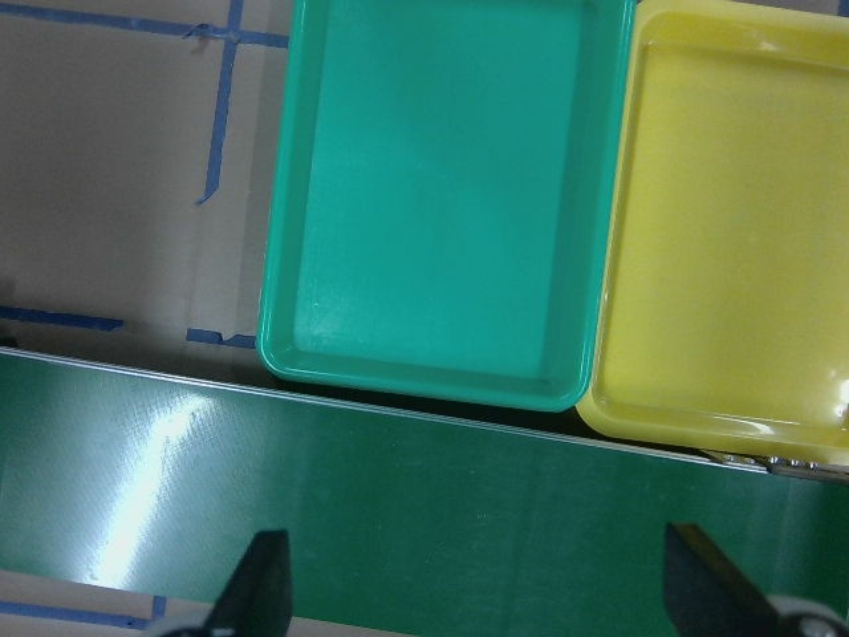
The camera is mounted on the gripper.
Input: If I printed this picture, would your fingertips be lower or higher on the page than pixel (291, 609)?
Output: Higher.
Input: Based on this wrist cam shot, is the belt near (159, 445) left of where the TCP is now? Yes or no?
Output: yes
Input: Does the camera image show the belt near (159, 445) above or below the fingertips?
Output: Above.
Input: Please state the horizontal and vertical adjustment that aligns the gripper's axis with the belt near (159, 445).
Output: Left by 19.5cm, then down by 5.7cm.
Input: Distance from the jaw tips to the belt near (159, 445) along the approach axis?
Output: Approx. 25.5cm.
